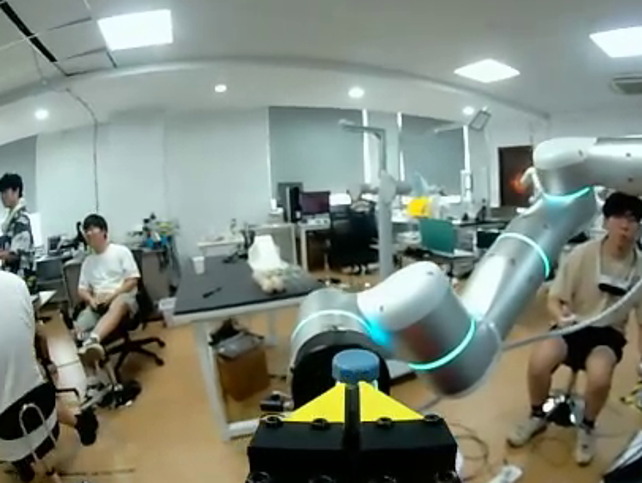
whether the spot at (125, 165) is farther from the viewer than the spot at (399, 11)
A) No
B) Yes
B) Yes
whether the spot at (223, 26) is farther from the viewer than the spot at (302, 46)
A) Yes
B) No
B) No
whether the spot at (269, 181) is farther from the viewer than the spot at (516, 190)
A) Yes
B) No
B) No
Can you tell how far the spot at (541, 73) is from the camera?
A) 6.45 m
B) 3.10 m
B) 3.10 m
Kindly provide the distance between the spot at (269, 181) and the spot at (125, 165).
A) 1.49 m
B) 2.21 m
B) 2.21 m
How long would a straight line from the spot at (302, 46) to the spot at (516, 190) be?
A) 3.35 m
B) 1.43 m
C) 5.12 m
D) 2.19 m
C) 5.12 m
